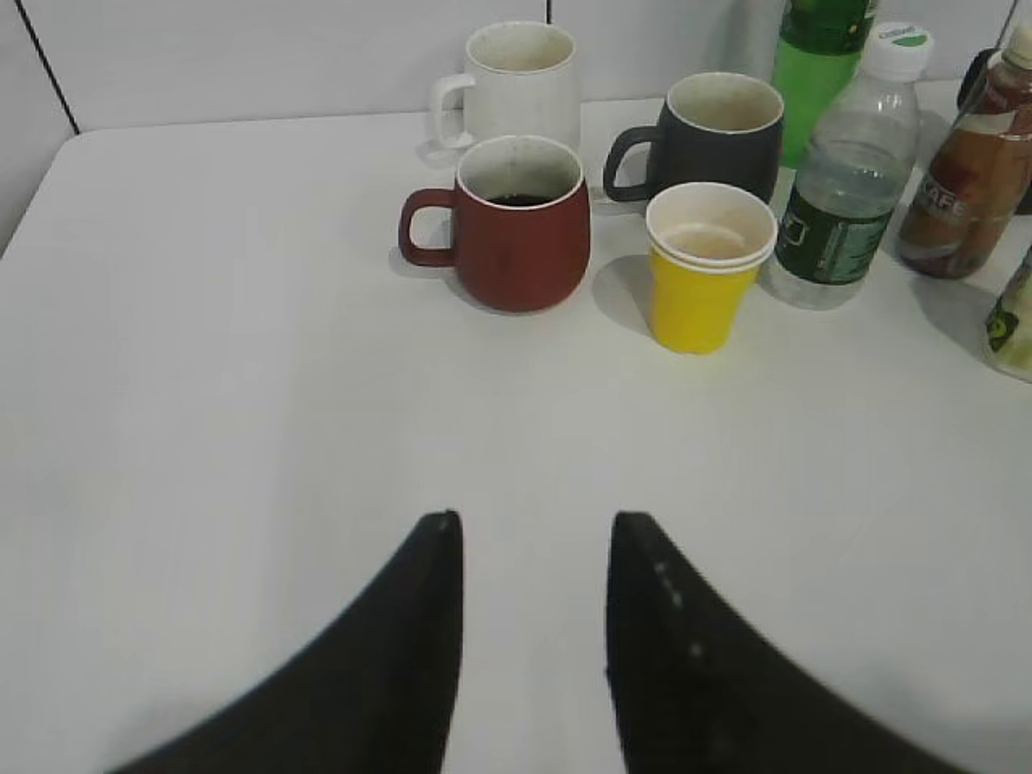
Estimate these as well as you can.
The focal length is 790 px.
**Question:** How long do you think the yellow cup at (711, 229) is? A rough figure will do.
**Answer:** about 10 cm

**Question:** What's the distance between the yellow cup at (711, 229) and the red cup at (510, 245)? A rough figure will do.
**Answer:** about 12 cm

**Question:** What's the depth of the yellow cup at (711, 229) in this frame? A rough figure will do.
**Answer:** about 48 cm

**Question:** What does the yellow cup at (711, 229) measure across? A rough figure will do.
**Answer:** about 6 cm

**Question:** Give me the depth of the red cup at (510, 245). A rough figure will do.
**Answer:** about 46 cm

